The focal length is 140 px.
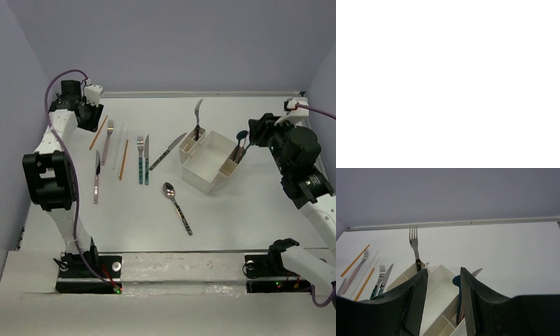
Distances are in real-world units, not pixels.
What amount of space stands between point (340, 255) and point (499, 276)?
761 mm

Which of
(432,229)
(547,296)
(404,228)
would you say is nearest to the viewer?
(547,296)

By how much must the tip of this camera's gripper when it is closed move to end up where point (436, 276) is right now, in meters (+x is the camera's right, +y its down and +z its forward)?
(-0.033, 0.056, 0.290)

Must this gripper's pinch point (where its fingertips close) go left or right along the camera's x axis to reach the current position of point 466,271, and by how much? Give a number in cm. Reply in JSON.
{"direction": "right", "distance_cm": 2.1}

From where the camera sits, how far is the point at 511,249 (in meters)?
0.517

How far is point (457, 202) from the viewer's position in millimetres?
598

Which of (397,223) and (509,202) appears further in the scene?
(397,223)

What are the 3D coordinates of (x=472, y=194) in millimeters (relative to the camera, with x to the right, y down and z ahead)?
(96, -235, 556)

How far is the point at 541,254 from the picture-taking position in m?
0.483

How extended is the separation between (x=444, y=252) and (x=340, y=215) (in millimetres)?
663

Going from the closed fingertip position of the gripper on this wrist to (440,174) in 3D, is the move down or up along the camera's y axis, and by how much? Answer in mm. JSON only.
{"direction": "up", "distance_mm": 308}

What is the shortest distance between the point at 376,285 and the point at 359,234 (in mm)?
393

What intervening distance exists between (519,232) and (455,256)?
0.276 m

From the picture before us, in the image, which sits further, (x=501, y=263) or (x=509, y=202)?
(x=509, y=202)

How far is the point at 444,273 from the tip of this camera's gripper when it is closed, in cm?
30.8

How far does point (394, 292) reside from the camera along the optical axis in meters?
0.083

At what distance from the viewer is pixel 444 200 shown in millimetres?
598

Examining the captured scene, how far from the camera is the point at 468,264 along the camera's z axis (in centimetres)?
51.8

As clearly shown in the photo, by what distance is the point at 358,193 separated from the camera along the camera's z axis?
0.628 meters

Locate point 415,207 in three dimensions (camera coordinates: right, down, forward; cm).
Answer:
(-15.7, -21.6, 64.9)

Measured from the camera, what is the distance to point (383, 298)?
7.2cm

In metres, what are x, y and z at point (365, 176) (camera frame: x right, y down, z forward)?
(-0.339, -0.309, 0.555)

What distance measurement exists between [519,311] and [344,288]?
708mm

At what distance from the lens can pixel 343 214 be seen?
29.97 inches

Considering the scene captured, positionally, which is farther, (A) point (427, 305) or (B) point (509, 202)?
(B) point (509, 202)

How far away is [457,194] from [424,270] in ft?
1.661

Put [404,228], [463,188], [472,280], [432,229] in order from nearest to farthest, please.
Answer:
[472,280] < [463,188] < [432,229] < [404,228]
